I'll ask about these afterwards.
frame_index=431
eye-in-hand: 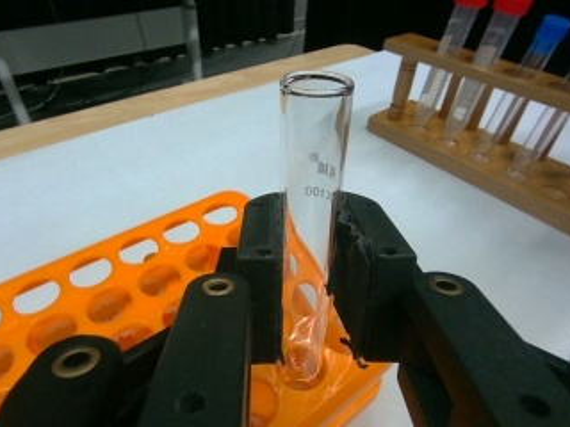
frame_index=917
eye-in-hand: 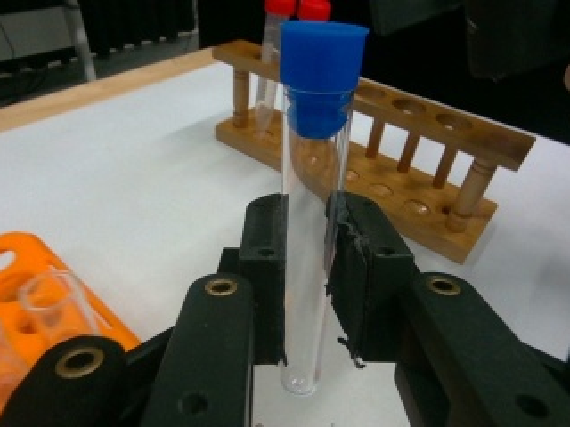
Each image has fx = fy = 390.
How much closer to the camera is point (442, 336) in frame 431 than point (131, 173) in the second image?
25.6 centimeters.
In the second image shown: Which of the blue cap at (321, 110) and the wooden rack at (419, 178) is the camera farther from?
The wooden rack.
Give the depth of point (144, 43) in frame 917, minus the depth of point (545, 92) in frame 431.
199.1 centimeters.
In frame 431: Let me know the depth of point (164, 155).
Approximately 32.8 centimeters.
